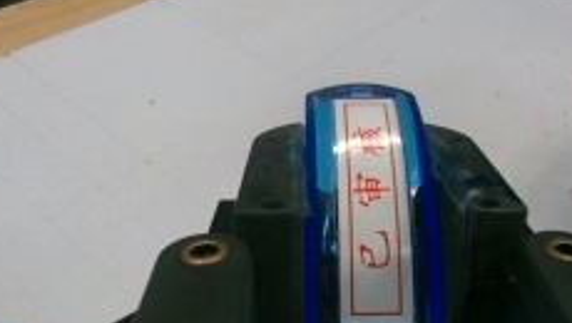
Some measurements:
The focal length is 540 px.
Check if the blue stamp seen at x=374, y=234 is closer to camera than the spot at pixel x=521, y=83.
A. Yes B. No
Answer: A. Yes
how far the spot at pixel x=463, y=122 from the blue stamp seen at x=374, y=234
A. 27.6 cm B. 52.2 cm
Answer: A. 27.6 cm
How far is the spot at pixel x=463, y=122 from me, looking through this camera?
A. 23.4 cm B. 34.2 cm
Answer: B. 34.2 cm
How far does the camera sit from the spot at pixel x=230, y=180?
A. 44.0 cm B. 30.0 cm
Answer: B. 30.0 cm
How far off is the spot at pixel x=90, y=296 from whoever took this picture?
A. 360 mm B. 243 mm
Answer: B. 243 mm
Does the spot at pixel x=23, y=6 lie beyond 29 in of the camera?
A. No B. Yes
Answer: A. No
